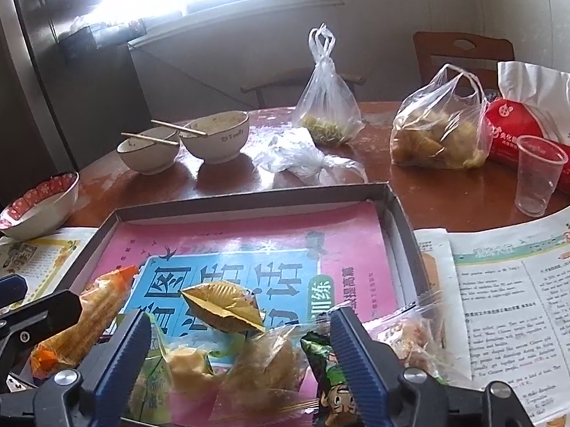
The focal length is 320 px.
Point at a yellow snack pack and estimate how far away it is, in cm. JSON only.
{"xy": [224, 305], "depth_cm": 13.4}
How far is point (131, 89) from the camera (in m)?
1.20
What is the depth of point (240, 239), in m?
0.30
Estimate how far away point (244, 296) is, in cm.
14.1
